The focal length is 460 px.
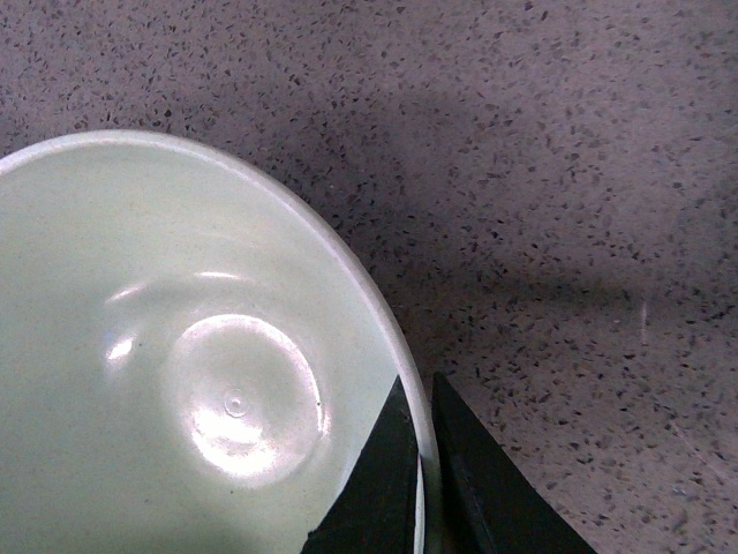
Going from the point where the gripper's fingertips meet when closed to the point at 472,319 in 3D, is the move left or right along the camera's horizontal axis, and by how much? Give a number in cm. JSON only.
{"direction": "right", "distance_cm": 2.4}

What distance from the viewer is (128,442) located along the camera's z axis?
14.0 centimetres

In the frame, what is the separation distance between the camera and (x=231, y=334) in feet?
0.458

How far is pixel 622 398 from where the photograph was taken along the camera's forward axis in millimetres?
133

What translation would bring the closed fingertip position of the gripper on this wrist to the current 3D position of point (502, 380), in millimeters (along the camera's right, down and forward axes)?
(32, 7, 38)

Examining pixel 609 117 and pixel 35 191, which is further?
pixel 609 117

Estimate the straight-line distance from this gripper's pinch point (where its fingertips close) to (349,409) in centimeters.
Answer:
3.5

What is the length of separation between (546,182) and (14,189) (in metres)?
0.136

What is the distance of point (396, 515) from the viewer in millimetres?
62

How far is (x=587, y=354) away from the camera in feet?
0.443

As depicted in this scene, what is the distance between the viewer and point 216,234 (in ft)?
0.394

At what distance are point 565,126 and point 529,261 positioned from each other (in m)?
0.043

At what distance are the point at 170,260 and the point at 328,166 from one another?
5.7 cm

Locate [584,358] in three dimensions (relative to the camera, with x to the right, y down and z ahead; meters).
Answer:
(0.063, 0.022, 0.135)

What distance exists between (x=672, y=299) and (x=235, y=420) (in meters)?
0.134

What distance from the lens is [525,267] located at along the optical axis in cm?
13.9

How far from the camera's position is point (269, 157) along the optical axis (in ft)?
0.507

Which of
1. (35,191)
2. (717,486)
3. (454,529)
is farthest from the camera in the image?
(717,486)

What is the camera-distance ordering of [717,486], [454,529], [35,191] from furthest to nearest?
[717,486], [35,191], [454,529]

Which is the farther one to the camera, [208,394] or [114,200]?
[208,394]

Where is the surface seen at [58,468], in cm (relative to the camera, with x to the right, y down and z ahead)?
(-9.0, 5.4, 13.2)

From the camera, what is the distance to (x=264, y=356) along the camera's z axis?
0.139m

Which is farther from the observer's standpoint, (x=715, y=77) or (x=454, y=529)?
(x=715, y=77)

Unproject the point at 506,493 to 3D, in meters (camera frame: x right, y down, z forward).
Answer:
(0.020, 0.030, 0.066)

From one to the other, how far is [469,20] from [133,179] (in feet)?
0.375

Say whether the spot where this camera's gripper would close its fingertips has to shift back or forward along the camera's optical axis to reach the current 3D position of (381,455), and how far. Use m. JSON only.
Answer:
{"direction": "back", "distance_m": 0.027}
